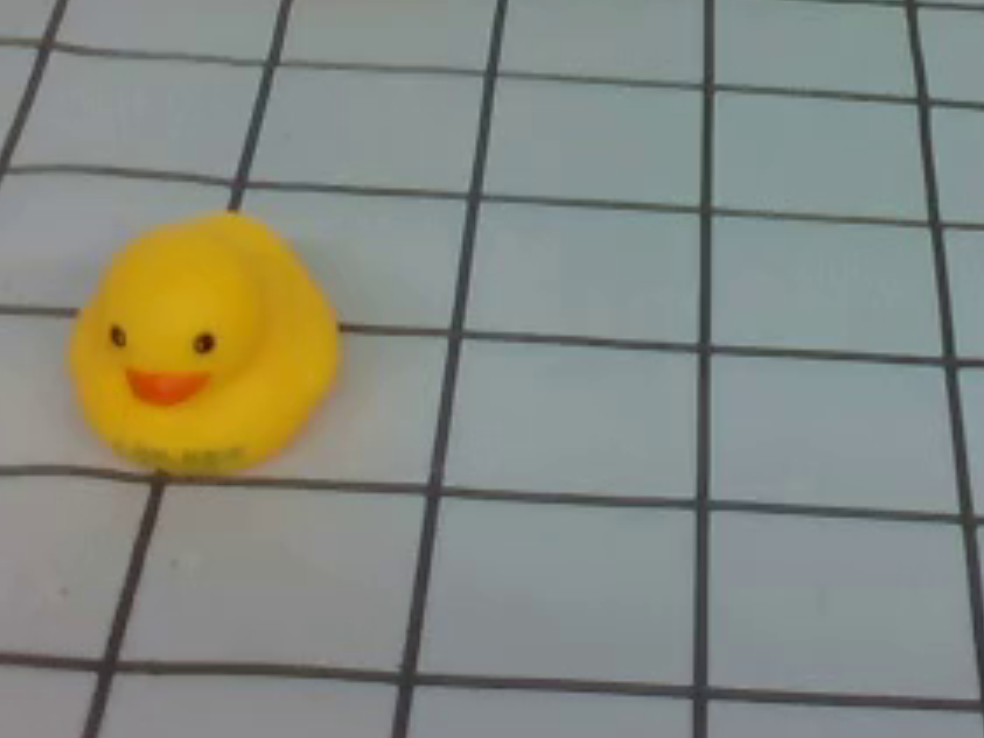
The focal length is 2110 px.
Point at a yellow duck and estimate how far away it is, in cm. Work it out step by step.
Position in the image: (204, 351)
Edge pixels: (107, 443), (295, 255)
Apparent size = √((295 - 107)² + (443 - 255)²) = 266 px
Physical size ≈ 4.8 cm
Distance = focal length · physical size / apparent size = 2110 · 4.8 / 266 = 38.1 cm
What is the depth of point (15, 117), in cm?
45.2
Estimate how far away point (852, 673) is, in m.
0.36
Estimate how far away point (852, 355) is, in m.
0.42
